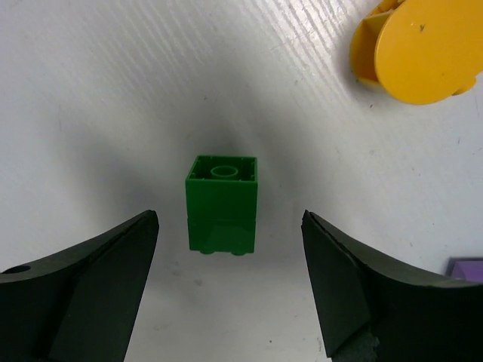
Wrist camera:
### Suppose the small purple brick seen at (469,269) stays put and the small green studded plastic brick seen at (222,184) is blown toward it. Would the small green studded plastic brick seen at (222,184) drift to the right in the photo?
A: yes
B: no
A

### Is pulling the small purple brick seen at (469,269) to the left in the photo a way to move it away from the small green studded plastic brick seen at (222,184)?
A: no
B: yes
A

